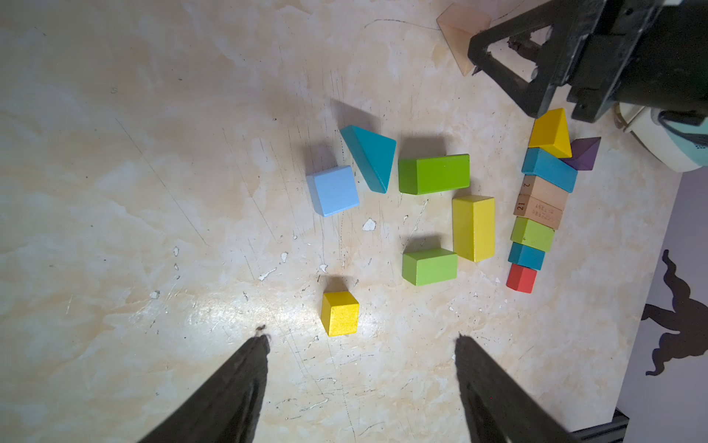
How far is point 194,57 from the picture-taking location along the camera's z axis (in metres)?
0.165

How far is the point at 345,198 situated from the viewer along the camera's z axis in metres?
0.188

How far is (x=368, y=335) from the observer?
0.248 meters

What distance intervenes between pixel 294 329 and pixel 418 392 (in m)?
0.175

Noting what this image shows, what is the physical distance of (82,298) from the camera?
158 mm

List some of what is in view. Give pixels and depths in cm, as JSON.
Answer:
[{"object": "block column", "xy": [540, 206], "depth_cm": 30.7}]

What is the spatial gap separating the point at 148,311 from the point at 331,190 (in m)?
0.151

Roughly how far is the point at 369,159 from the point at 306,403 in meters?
0.217

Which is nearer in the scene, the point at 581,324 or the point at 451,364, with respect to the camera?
the point at 451,364

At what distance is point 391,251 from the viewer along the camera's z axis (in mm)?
246

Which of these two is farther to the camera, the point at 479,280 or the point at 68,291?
the point at 479,280

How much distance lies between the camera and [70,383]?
161 millimetres

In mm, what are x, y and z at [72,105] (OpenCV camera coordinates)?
(-167, -59, 145)

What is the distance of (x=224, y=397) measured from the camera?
71mm

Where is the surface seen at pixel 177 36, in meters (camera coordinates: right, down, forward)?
(-0.116, -0.107, 0.160)

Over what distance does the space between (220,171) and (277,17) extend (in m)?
0.113

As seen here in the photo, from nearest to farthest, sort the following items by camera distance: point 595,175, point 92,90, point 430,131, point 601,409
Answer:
point 92,90, point 430,131, point 595,175, point 601,409

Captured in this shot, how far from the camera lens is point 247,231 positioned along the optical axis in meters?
0.192
